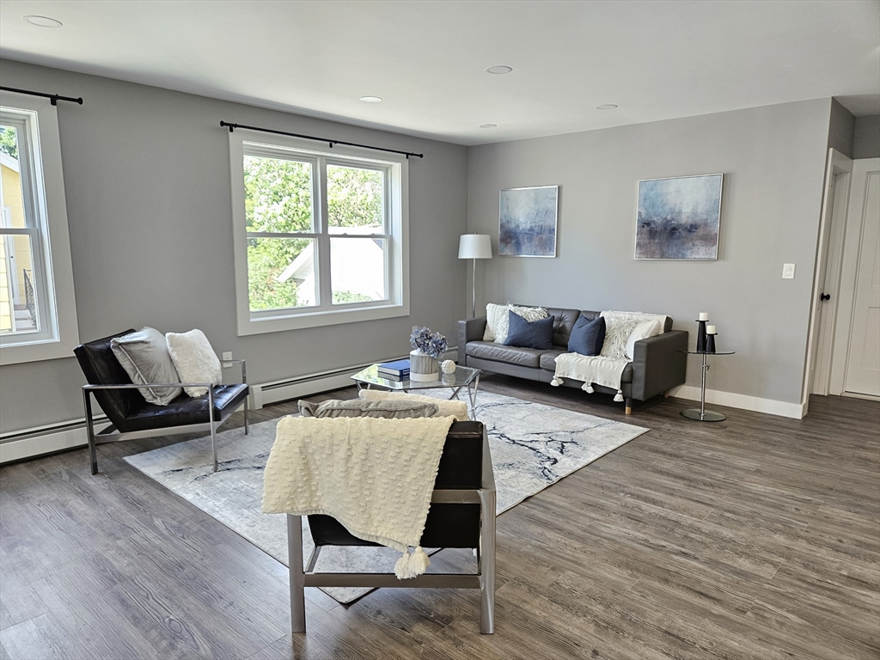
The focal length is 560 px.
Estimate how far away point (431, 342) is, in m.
3.918
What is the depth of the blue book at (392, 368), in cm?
414.1
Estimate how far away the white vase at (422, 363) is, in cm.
395.7
